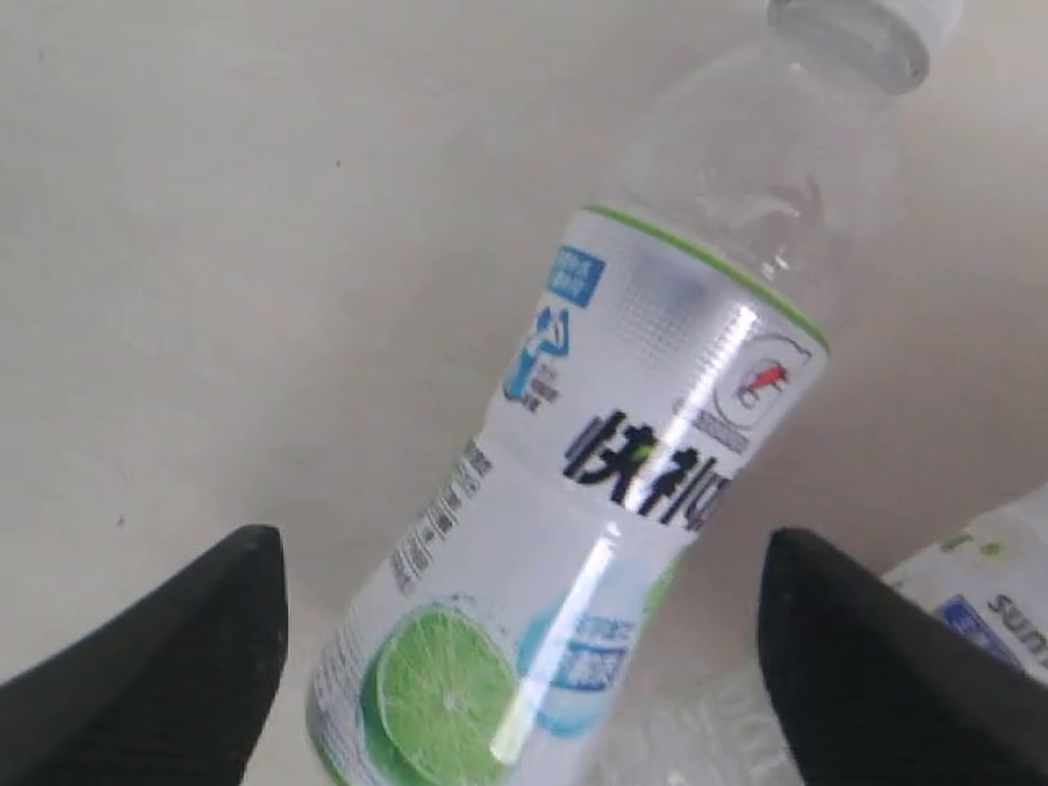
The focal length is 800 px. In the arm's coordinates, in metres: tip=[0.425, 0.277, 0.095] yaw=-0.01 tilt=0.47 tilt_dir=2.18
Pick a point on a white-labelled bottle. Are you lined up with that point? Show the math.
White-labelled bottle: pixel (1001, 591)
Where the gripper would land: (597, 521)
Offset right in the image ≈ 0.081 m
Offset up in the image ≈ -0.009 m
Image right, in the arm's axes = (cos(yaw), sin(yaw)) = (cos(-0.01), sin(-0.01)) = (1.000, -0.010)
Image up, in the arm's axes = (-sin(yaw), cos(yaw)) = (0.010, 1.000)
Move = offset right · image right + offset up · image up = 0.081 · (1.000, -0.010) + (-0.009) · (0.010, 1.000) = (0.081, -0.010) m
Goal = tip + move = (0.425, 0.277) + (0.081, -0.010) = (0.506, 0.267) m
Distance to move = √(0.081² + (-0.010)²) = 0.082 m
Lined up (within 0.02 m)? 0.082 ≥ 0.02, so no
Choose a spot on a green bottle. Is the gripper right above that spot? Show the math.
Green bottle: pixel (654, 444)
Where the gripper would land: (597, 521)
Offset right in the image ≈ 0.012 m
Offset up in the image ≈ 0.017 m
Image right, in the arm's axes = (cos(yaw), sin(yaw)) = (cos(-0.01), sin(-0.01)) = (1.000, -0.010)
Image up, in the arm's axes = (-sin(yaw), cos(yaw)) = (0.010, 1.000)
Move = offset right · image right + offset up · image up = 0.012 · (1.000, -0.010) + 0.017 · (0.010, 1.000) = (0.012, 0.017) m
Goal = tip + move = (0.425, 0.277) + (0.012, 0.017) = (0.437, 0.294) m
Distance to move = √(0.012² + 0.017²) = 0.021 m
Lined up (within 0.02 m)? 0.021 ≥ 0.02, so no
